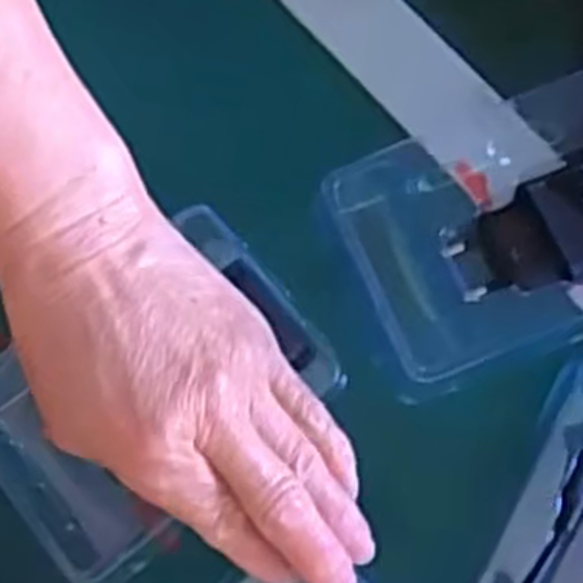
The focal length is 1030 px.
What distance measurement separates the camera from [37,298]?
1.037 feet

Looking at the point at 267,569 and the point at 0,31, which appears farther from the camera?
the point at 267,569

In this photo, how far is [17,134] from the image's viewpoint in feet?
1.009

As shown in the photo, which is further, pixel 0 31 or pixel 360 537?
pixel 360 537

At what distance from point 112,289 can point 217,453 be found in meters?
0.060

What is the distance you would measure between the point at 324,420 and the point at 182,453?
5.9 cm

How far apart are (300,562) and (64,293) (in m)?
0.115

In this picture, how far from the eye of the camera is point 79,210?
0.317 metres

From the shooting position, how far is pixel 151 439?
30.5cm

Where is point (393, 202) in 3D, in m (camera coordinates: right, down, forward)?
(0.041, -0.036, 0.410)

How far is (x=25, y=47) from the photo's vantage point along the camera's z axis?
0.310 metres

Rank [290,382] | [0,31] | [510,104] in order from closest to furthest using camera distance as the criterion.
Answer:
[0,31], [290,382], [510,104]

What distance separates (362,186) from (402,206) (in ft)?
0.061

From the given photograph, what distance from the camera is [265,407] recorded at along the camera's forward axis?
336mm

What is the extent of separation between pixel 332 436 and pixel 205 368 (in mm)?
60

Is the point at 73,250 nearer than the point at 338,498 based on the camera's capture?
Yes

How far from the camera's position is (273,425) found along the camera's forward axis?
336 millimetres

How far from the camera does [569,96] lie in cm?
40.2

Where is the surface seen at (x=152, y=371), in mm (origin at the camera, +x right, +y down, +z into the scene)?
(-42, 24, 309)

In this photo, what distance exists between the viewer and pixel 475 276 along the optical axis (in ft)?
1.293

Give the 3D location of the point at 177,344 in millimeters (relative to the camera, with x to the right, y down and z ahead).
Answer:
(-35, 16, 315)

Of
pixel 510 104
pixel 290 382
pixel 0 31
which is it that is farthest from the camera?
pixel 510 104

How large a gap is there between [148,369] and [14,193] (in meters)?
0.067
